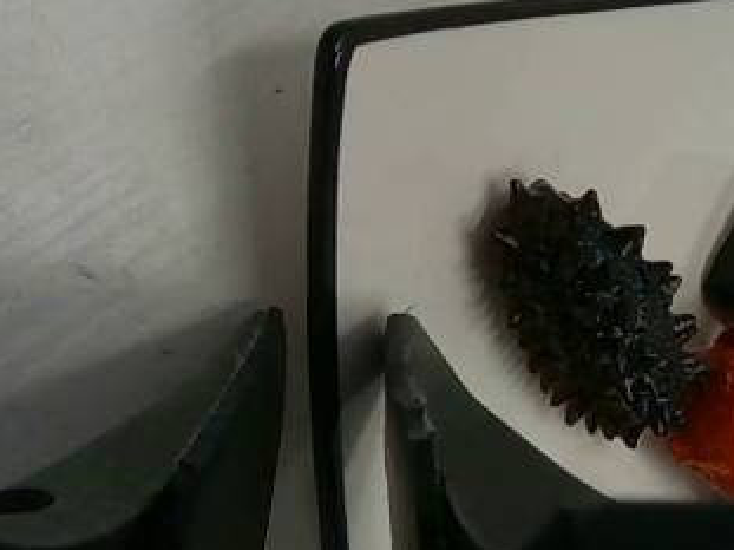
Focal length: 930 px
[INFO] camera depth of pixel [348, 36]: 12.9 centimeters
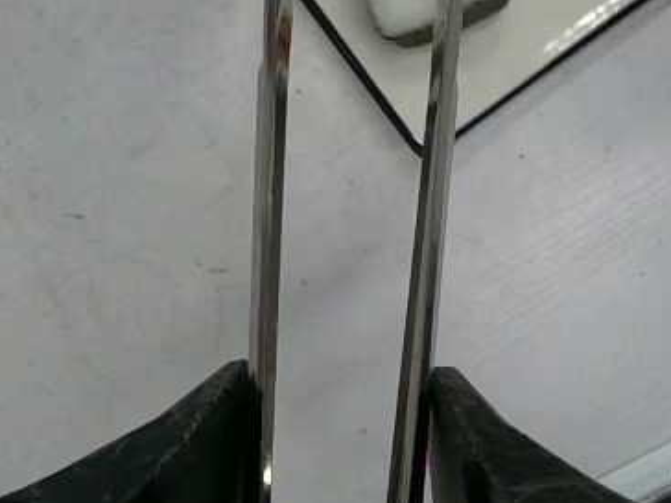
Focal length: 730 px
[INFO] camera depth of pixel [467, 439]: 10.0 centimeters
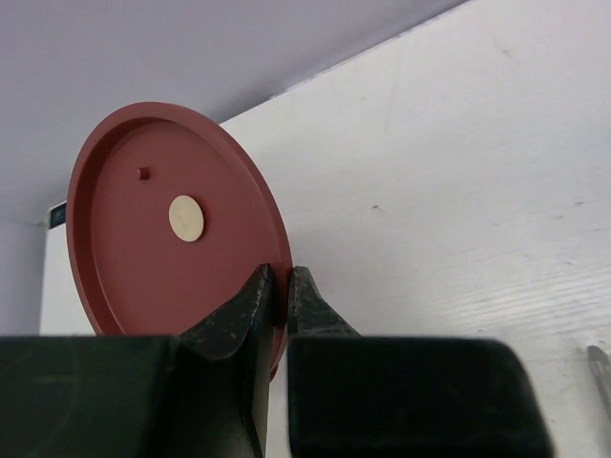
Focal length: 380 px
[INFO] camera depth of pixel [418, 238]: 31.7 centimeters
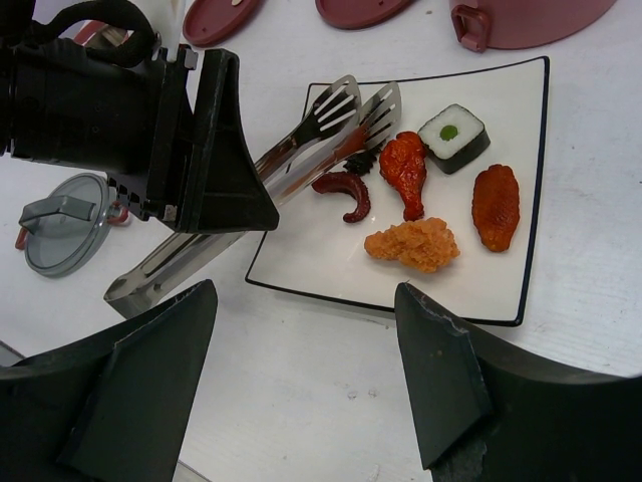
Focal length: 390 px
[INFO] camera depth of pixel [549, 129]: 30.6 centimeters
